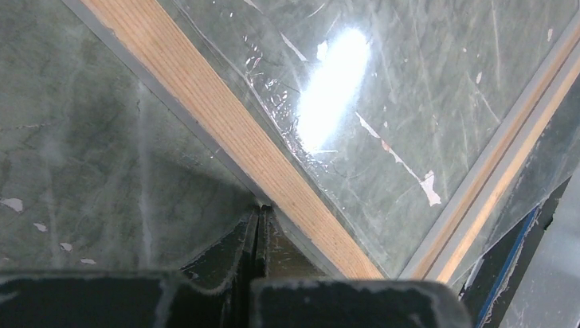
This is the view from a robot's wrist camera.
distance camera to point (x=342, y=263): 0.186 metres
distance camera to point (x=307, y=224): 0.164 metres
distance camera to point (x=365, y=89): 0.177 metres
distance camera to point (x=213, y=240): 0.143 metres
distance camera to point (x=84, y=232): 0.112 metres
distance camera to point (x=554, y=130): 0.336 metres
